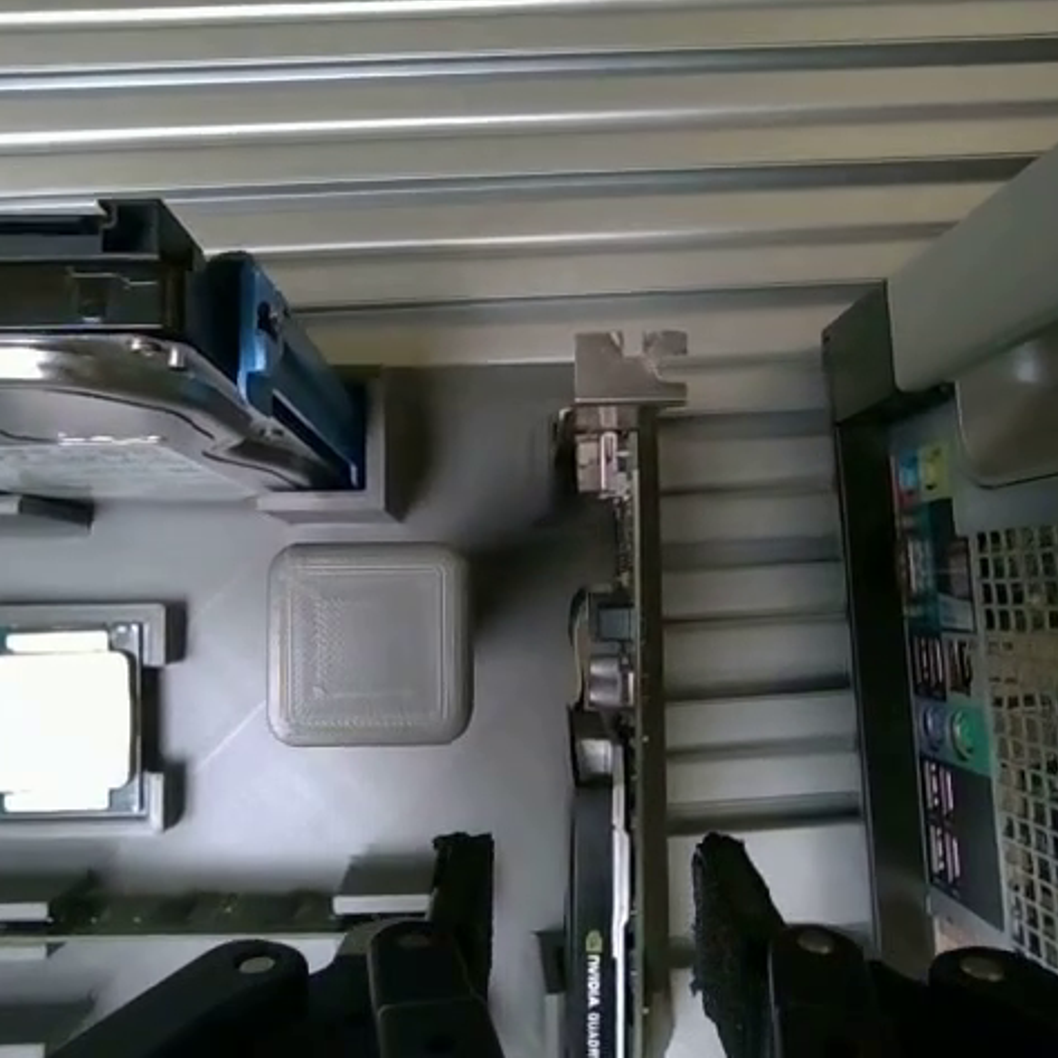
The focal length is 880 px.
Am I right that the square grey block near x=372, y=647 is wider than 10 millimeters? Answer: Yes.
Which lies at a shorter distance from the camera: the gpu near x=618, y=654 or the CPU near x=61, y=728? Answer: The gpu.
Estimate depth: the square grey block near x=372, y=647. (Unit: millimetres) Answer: 122 millimeters.
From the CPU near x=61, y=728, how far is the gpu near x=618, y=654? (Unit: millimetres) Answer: 161 millimeters.
